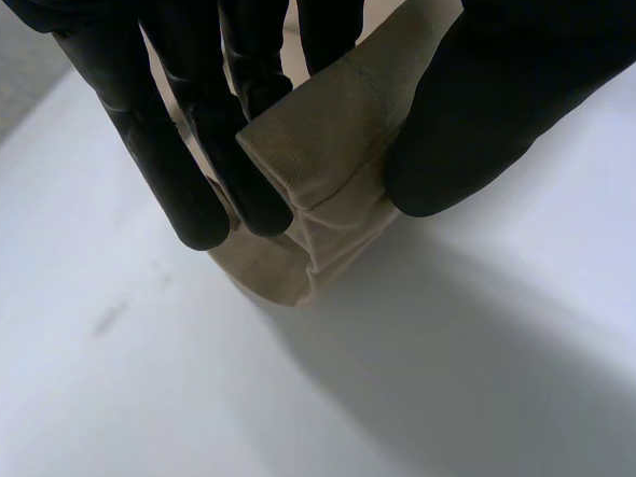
is the point at 178,283 nearer to camera compared to the point at 53,160
(A) No
(B) Yes
B
Determine the additional camera distance of the point at 451,248 over the point at 391,465.
(A) 5.9 centimeters
(B) 3.3 centimeters
B
What's the distance to the point at 392,470 from the camera position?
(A) 16.0 centimeters
(B) 25.6 centimeters
A
